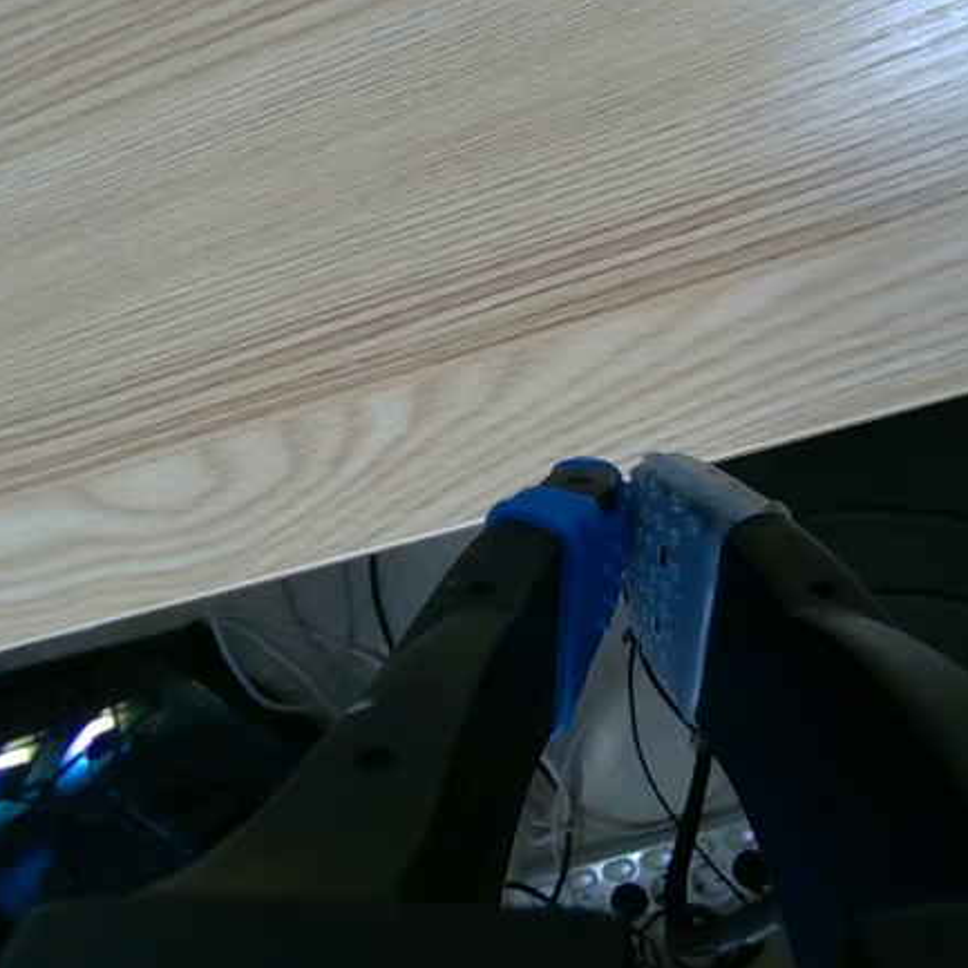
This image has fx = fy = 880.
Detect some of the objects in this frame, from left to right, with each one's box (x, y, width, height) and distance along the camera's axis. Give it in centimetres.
1. perforated metal plate: [503, 812, 255, 105]; 91.5 cm
2. white cable: [545, 727, 45, 147]; 93.3 cm

